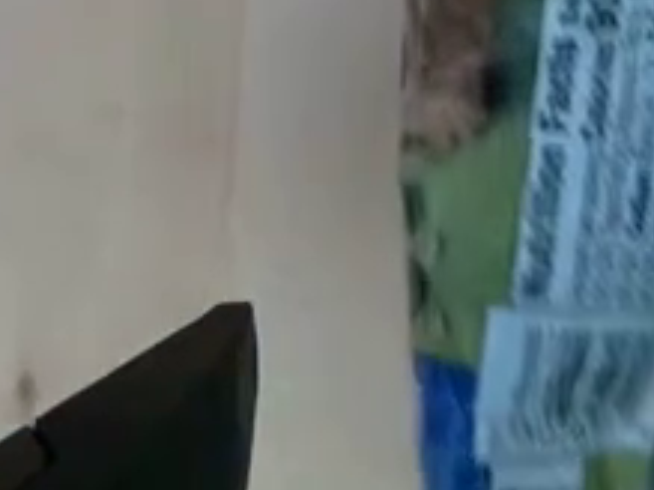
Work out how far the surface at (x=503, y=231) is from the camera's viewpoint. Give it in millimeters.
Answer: About 109 mm
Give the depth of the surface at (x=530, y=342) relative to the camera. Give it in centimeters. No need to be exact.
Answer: About 11 cm
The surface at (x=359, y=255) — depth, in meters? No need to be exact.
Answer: About 0.14 m
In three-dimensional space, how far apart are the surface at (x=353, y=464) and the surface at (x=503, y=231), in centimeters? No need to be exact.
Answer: About 6 cm
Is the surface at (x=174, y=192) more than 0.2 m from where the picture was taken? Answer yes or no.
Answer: No
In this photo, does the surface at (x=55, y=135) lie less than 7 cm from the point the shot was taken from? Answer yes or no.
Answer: No
